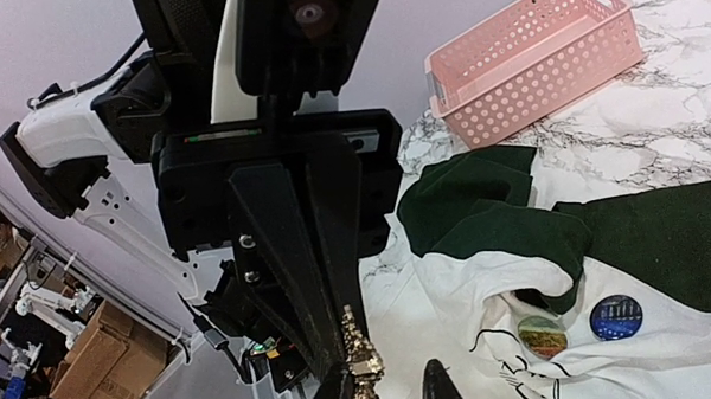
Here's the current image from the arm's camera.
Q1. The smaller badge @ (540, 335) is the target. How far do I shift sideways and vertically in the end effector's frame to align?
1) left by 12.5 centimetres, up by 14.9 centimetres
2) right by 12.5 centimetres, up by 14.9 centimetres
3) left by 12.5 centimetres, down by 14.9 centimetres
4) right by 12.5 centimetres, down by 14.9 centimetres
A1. 4) right by 12.5 centimetres, down by 14.9 centimetres

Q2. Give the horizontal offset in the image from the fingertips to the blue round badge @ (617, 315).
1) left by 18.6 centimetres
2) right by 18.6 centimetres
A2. 2) right by 18.6 centimetres

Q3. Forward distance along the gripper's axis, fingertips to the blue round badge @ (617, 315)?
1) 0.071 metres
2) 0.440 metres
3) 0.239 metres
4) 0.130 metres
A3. 4) 0.130 metres

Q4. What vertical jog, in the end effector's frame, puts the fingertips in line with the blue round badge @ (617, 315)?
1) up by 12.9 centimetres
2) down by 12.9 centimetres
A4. 2) down by 12.9 centimetres

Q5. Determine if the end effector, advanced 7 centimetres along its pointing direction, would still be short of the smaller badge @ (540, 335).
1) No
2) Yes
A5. 2) Yes

